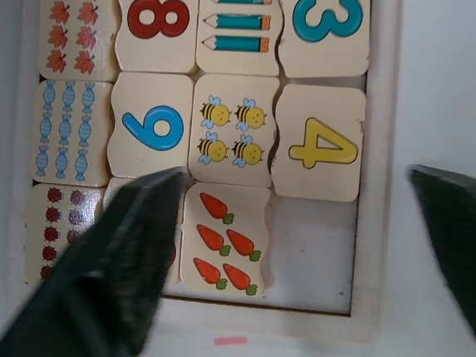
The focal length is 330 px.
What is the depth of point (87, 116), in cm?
10.9
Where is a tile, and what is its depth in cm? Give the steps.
Pixel: (320, 119)
Opposite edges: (314, 198), (321, 86)
Size in pixels = √((321 − 314)² + (198 − 86)²) = 112 px
Actual size ≈ 3.5 cm
Distance from the camera = focal length × actual size ÷ size in pixels = 330 × 3.5 ÷ 112 = 10.3 cm
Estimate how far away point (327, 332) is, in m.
0.107
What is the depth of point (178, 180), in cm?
9.7
